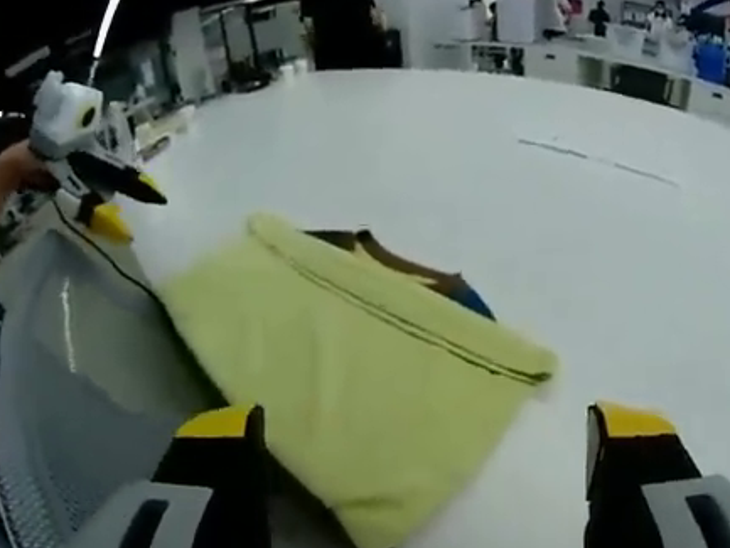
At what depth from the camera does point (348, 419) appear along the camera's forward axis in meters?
0.222

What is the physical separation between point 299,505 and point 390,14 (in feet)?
10.565

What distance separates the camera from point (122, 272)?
449 mm

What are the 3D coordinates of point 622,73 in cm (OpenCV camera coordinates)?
(212.9, -172.4, 209.1)

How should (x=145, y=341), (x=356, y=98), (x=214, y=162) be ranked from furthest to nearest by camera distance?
1. (x=356, y=98)
2. (x=214, y=162)
3. (x=145, y=341)

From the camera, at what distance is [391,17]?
96.01 inches

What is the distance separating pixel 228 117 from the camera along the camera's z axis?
1136mm

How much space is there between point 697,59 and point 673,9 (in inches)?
174.11

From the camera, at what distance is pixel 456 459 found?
188 mm

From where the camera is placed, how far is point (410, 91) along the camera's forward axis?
93.4 cm

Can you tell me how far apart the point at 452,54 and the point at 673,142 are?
2884 millimetres

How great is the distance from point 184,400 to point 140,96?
6.325 metres

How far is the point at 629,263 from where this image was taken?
0.919 feet

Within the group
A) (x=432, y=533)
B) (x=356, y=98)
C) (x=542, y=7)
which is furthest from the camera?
(x=542, y=7)

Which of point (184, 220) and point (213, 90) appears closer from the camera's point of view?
point (184, 220)

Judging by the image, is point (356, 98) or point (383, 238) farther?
point (356, 98)

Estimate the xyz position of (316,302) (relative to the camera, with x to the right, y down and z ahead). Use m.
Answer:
(-0.044, 0.026, 0.320)

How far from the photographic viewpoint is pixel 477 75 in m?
1.047

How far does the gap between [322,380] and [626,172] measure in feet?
1.645

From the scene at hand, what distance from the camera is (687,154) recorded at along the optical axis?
0.437 metres

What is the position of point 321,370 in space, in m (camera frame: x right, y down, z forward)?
(-0.034, 0.071, 0.258)

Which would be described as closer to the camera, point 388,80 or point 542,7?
point 388,80

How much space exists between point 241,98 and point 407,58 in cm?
178.3
